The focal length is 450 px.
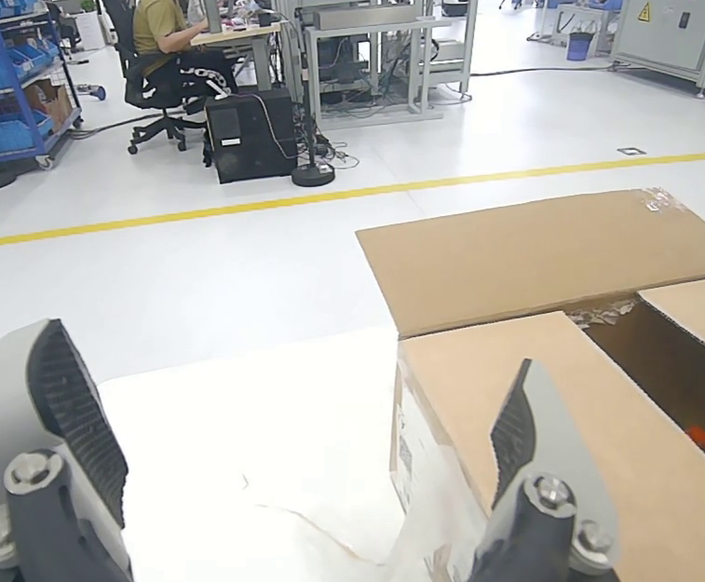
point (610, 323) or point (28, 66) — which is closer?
point (610, 323)

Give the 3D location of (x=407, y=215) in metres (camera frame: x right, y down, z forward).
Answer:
(0.260, -0.358, 2.219)

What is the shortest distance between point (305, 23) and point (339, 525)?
3799 millimetres

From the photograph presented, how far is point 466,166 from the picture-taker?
2.729 meters

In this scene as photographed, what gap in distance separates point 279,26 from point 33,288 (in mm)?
1876

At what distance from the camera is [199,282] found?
5.859 ft

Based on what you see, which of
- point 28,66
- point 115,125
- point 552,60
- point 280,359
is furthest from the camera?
point 552,60

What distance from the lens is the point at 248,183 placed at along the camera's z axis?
2.636m

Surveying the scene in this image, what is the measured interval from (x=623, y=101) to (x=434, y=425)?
4308 millimetres

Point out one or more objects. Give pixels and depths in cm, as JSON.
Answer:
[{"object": "box", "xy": [634, 521], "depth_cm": 19.9}]

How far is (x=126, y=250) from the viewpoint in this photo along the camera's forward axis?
2.019 metres

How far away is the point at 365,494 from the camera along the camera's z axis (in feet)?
1.261

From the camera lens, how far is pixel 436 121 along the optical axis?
11.467 feet

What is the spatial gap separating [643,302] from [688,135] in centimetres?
346.8

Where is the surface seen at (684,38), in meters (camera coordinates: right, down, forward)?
(2.661, -2.018, 3.829)

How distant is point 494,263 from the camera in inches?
14.08

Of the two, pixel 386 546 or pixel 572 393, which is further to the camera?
pixel 386 546

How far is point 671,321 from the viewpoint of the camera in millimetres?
326
